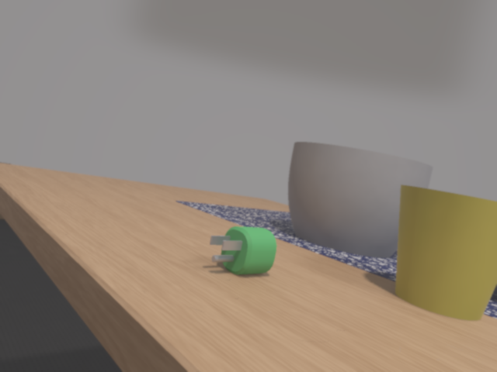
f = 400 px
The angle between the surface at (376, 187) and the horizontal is 85 degrees.
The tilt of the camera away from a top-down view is 87 degrees.
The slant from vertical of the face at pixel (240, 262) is 1 degree.
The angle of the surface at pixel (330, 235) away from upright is 25 degrees.
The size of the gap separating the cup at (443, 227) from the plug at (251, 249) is 9.7 cm.
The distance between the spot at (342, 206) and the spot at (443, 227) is 17.4 cm.
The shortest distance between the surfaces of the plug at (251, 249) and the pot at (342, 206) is 16.9 cm.
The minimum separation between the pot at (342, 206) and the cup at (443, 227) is 8.8 cm.
